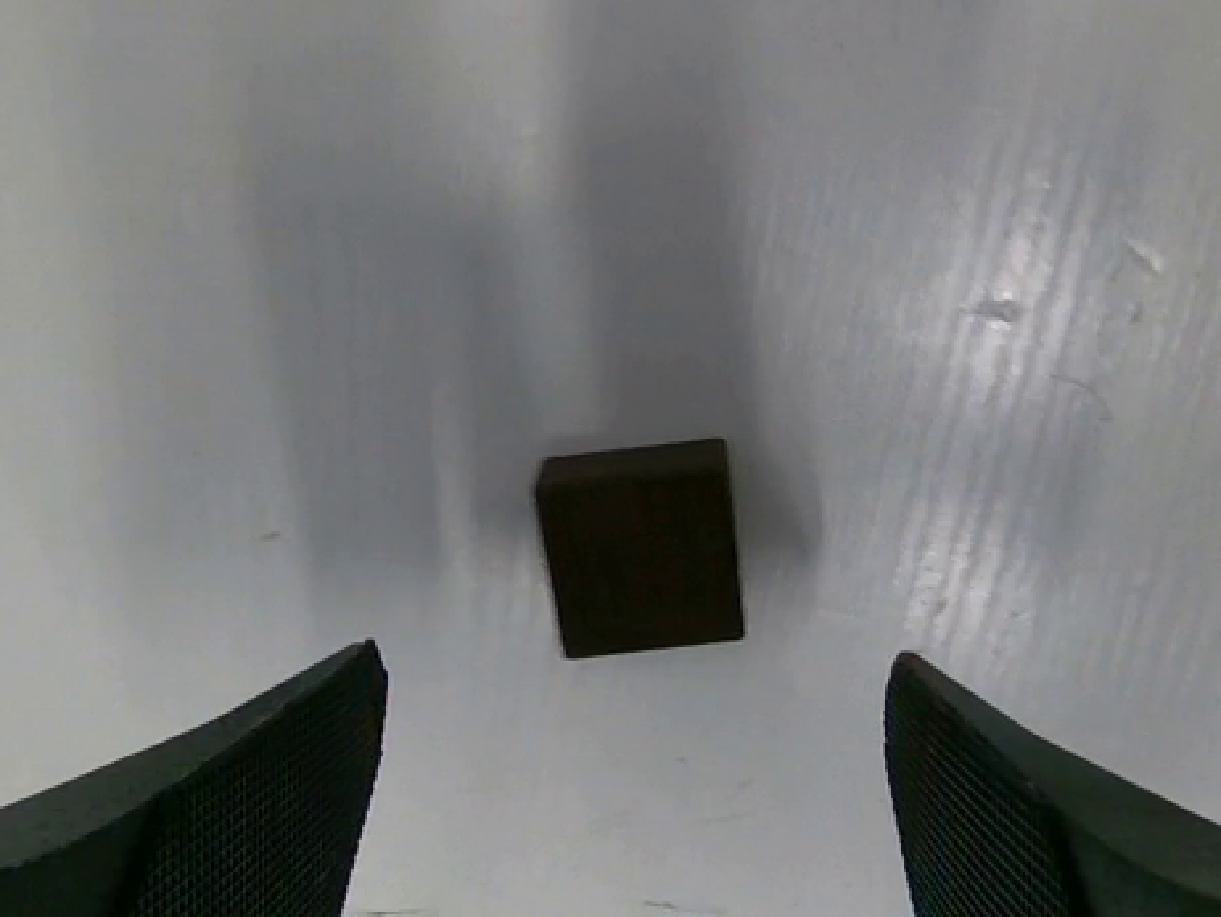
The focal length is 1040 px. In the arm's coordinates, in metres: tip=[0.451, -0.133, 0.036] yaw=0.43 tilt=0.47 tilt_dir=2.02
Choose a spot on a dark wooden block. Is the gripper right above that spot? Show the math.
Dark wooden block: at (643, 548)
Going straight down, the gripper lands at: (633, 629)
Error right in the image ≈ 0.002 m
Error up in the image ≈ 0.013 m
Image right, in the arm's axes = (cos(yaw), sin(yaw)) = (cos(0.43), sin(0.43)) = (0.909, 0.417)
Image up, in the arm's axes = (-sin(yaw), cos(yaw)) = (-0.417, 0.909)
Move = error right × image right + error up × image up = 0.002 × (0.909, 0.417) + 0.013 × (-0.417, 0.909) = (-0.004, 0.013) m
New position = tip + move = (0.451, -0.133) + (-0.004, 0.013) = (0.447, -0.120) m
Distance to move = √((-0.004)² + 0.013²) = 0.014 m
Lined up (within 0.02 m)? 0.014 < 0.02, so yes
